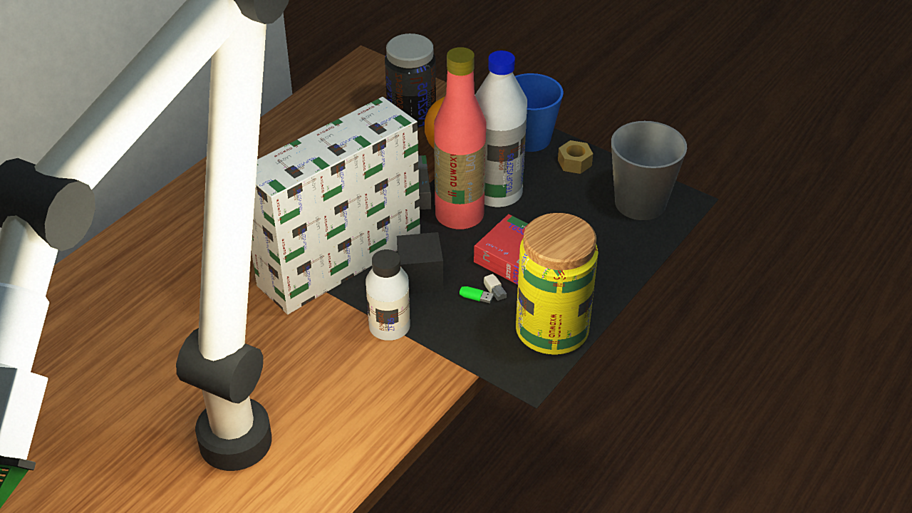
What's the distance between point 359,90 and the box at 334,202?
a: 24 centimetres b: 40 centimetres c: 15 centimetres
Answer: b
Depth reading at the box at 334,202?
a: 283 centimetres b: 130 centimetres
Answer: b
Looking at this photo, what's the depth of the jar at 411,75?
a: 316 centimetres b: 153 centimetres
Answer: b
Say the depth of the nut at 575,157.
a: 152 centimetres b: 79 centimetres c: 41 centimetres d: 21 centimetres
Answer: a
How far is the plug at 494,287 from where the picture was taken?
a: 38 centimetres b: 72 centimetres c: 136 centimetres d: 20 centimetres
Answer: c
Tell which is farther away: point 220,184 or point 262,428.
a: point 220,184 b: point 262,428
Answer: b
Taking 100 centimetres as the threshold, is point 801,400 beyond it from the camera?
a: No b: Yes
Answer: b
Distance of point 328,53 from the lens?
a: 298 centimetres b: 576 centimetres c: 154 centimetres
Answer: a
